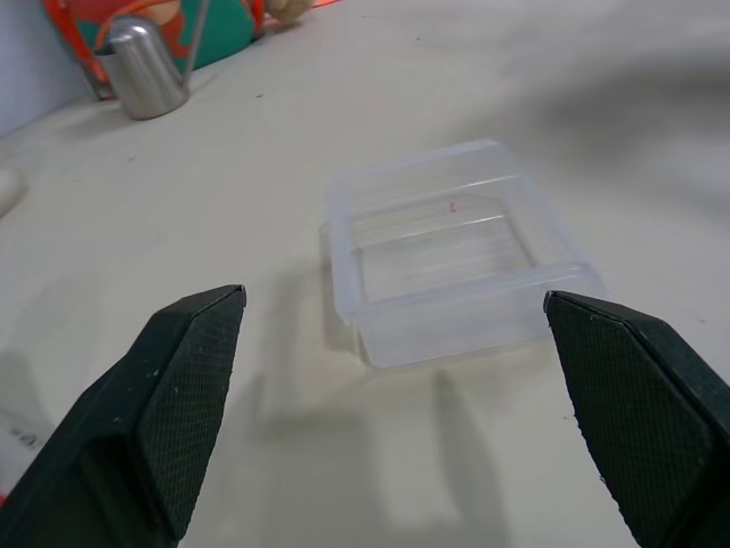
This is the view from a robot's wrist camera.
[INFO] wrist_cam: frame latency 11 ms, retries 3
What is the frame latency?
11 ms
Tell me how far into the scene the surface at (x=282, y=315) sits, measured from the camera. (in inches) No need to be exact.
10 inches.
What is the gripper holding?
The gripper doesn't appear to be holding anything; its fingers are apart.
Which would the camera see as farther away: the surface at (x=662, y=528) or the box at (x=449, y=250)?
The box at (x=449, y=250).
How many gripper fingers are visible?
Two fingers.
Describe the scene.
A clear, empty plastic container sits on a pale surface, with two dark gripper fingers reaching in from the bottom corners. A shiny metal cup stands at the upper left, near something green, orange and red. Other objects are partly visible along the left edge.
